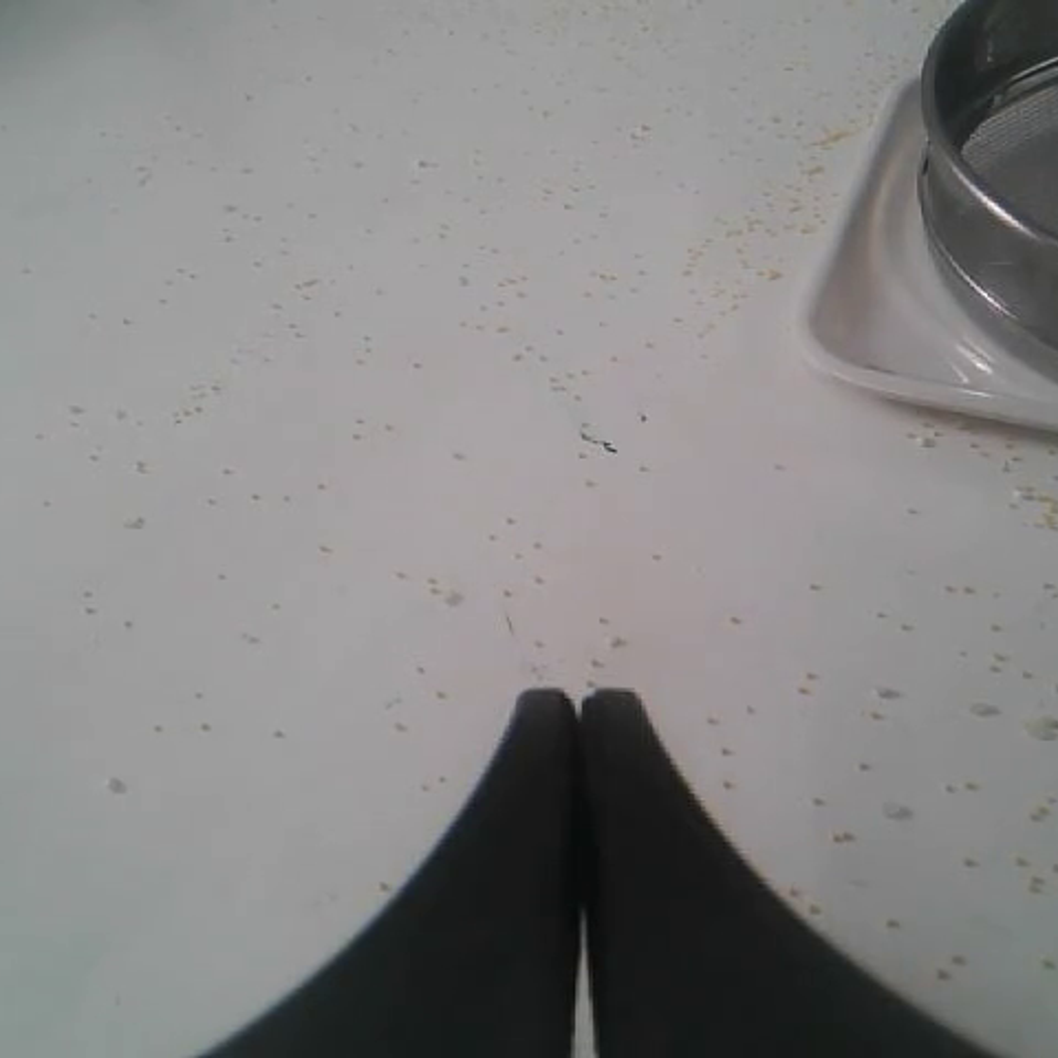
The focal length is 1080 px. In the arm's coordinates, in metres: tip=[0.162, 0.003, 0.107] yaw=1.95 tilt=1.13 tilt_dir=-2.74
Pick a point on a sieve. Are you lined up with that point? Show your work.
Sieve: pixel (1050, 245)
Where the gripper would land if it went straight down: below the image
Offset right in the image: about 0.125 m
Offset up in the image: about 0.187 m
Image right, in the arm's axes = (cos(yaw), sin(yaw)) = (cos(1.95), sin(1.95)) = (-0.370, 0.929)
Image up, in the arm's axes = (-sin(yaw), cos(yaw)) = (-0.929, -0.370)
Move = offset right * image right + offset up * image up = 0.125 * (-0.370, 0.929) + 0.187 * (-0.929, -0.370) = (-0.220, 0.047) m
Target = tip + move = (0.162, 0.003) + (-0.220, 0.047) = (-0.058, 0.050) m
Distance to move = sqrt((-0.220)^2 + 0.047^2) = 0.225 m
Lined up (within 0.02 m)? 0.225 >= 0.02, so no
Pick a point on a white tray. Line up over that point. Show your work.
White tray: pixel (862, 309)
Where the gripper would land if it went straight down: below the image
Offset right in the image: about 0.089 m
Offset up in the image: about 0.222 m
Image right, in the arm's axes = (cos(yaw), sin(yaw)) = (cos(1.95), sin(1.95)) = (-0.370, 0.929)
Image up, in the arm's axes = (-sin(yaw), cos(yaw)) = (-0.929, -0.370)
Move = offset right * image right + offset up * image up = 0.089 * (-0.370, 0.929) + 0.222 * (-0.929, -0.370) = (-0.239, 0.001) m
Target = tip + move = (0.162, 0.003) + (-0.239, 0.001) = (-0.077, 0.004) m
Distance to move = sqrt((-0.239)^2 + 0.001^2) = 0.239 m
Lined up already (within 0.02 m)? 0.239 >= 0.02, so no
